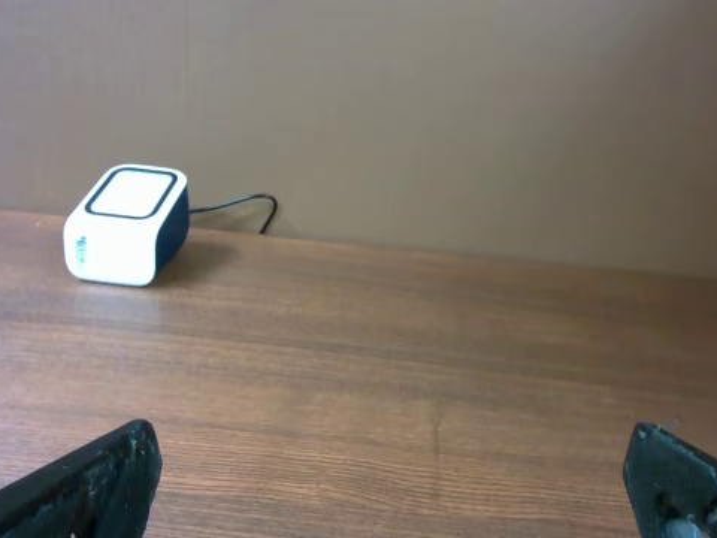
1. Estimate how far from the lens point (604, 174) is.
Approximately 0.581 m.
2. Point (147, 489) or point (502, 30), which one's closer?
Point (147, 489) is in front.
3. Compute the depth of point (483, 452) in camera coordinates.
It's about 0.335 m away.
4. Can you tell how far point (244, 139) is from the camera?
It's about 0.594 m away.
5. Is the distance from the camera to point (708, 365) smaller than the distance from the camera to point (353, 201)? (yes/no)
yes
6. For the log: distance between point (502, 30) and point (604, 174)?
Best guess: 0.215 m.
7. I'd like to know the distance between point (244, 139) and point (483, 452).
About 0.445 m.
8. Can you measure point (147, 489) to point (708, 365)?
About 0.529 m.
